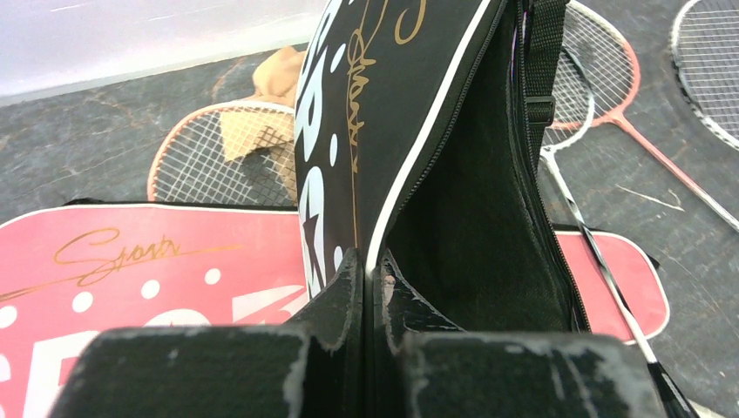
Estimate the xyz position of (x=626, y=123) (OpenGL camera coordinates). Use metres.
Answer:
(0.281, 0.098, -0.419)

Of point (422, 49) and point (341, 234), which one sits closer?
point (422, 49)

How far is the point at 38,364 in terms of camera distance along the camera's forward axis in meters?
0.338

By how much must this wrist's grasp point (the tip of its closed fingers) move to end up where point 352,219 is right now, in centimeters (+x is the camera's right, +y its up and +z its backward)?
(-0.7, 1.5, 0.0)

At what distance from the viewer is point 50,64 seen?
1.554 feet

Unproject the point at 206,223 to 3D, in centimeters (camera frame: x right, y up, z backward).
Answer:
(-16.5, -1.3, -36.8)

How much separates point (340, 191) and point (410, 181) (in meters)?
0.051

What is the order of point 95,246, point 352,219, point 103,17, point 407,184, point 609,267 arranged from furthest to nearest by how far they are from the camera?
point 103,17 > point 95,246 > point 609,267 > point 352,219 > point 407,184

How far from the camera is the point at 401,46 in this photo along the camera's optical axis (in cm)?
15.0

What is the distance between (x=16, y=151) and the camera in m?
0.451

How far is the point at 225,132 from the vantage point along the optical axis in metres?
0.403

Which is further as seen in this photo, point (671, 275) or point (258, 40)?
point (258, 40)

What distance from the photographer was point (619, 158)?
0.414m

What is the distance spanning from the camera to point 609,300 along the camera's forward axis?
0.331m

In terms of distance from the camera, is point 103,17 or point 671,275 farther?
point 103,17

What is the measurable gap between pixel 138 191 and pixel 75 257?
0.302 feet

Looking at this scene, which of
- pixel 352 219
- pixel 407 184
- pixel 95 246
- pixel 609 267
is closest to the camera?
pixel 407 184

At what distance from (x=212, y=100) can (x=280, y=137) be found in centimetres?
14.0

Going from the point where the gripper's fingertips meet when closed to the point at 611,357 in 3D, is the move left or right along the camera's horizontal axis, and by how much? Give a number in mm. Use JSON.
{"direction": "right", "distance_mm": 22}

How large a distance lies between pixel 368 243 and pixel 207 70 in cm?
46.2

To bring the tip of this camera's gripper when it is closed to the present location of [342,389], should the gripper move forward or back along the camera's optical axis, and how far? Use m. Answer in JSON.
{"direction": "back", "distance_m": 0.098}

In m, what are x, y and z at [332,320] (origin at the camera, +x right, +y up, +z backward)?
(-0.009, -0.024, -0.080)

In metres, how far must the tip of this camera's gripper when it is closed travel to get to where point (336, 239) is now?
0.023

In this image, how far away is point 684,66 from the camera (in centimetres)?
45.6

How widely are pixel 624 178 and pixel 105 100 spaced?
2.058 ft

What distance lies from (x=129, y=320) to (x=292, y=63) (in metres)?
0.317

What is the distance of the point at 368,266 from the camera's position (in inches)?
4.69
